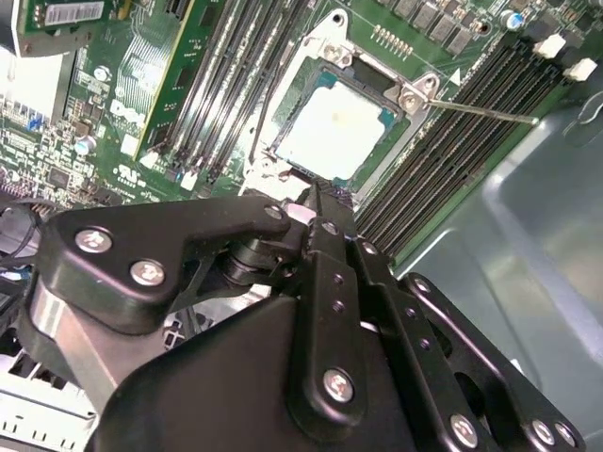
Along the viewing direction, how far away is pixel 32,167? ~229 mm
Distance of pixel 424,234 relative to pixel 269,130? ~118 mm
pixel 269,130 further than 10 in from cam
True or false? false
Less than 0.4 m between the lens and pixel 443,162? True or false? true
